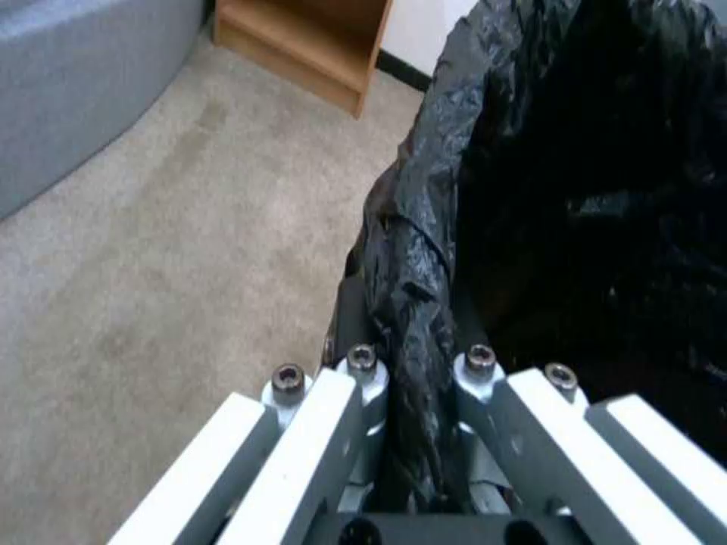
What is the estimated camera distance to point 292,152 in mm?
801

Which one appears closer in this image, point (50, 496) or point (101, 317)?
point (50, 496)

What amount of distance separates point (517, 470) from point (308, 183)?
2.375ft

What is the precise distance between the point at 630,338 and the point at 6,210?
682mm

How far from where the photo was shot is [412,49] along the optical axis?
119.7cm

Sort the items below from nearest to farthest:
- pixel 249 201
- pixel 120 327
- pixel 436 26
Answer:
pixel 120 327 < pixel 249 201 < pixel 436 26

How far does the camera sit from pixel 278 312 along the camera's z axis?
56.8cm

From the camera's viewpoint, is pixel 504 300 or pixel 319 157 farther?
pixel 319 157

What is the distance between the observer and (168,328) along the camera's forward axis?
1.604ft

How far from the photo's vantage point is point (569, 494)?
0.06 m

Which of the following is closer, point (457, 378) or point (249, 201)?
point (457, 378)

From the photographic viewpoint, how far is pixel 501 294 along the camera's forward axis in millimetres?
221

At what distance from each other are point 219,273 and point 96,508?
27.0 cm

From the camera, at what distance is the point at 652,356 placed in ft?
0.70

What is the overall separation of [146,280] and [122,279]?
2.9cm

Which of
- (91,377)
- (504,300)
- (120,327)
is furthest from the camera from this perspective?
(120,327)

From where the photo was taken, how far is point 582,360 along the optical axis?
0.23 m

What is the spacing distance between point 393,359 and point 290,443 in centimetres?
3.6

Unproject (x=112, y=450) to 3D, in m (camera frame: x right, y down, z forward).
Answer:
(-0.271, 0.144, 0.393)

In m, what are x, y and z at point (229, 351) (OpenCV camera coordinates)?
(-0.185, 0.082, 0.504)

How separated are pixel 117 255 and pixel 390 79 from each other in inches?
36.95

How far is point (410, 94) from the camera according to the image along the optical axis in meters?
1.20

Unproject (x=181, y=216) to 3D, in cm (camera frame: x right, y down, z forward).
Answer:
(-29.7, -6.6, 59.6)
